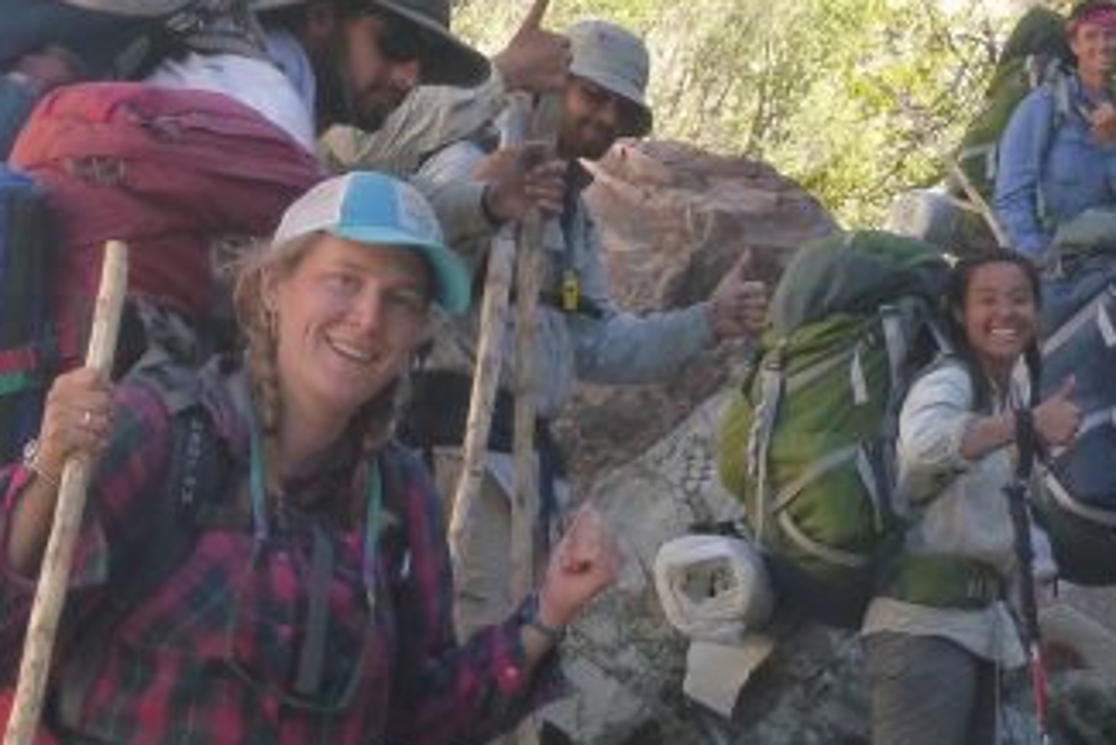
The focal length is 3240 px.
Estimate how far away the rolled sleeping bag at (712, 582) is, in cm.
776.6
